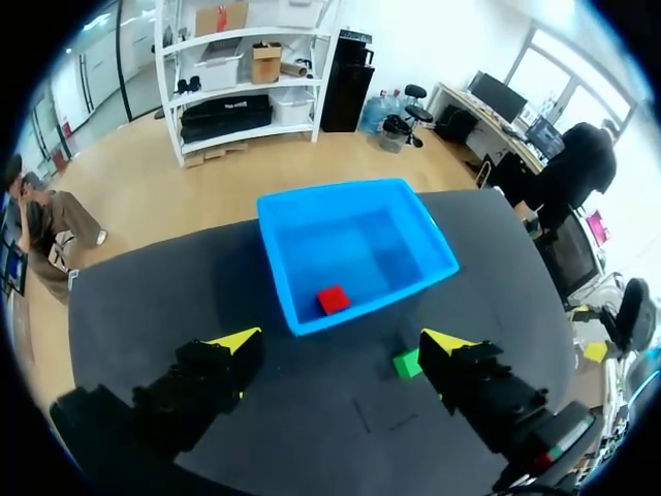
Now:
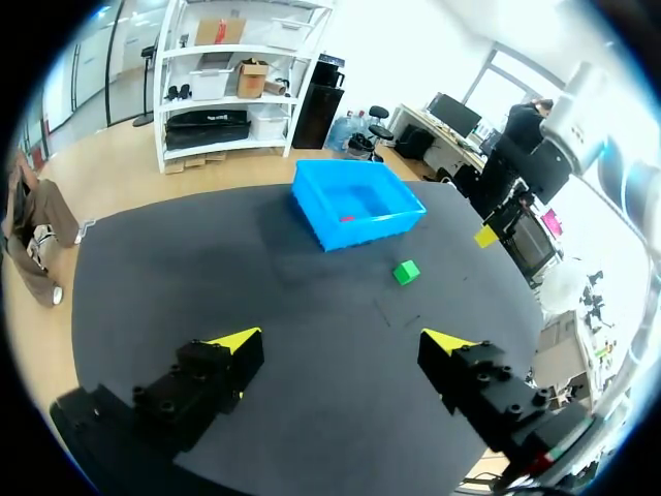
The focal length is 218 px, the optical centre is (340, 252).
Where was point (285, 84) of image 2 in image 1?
[307, 64]
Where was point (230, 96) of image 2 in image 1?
[244, 83]
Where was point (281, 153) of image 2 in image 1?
[309, 138]
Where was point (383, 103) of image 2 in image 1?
[419, 82]
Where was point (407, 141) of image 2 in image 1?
[448, 122]
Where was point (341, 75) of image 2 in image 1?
[369, 52]
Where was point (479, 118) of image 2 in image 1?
[525, 102]
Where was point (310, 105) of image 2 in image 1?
[337, 86]
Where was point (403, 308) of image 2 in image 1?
[394, 407]
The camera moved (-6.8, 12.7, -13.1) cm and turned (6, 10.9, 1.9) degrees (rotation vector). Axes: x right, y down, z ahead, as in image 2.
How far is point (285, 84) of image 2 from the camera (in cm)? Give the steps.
In image 1: (307, 64)
Lens distortion: too large to triangulate
Depth by eye ≈ 136.2 cm
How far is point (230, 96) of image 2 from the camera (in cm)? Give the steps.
In image 1: (244, 83)
Lens distortion: too large to triangulate
Depth by eye ≈ 106.2 cm
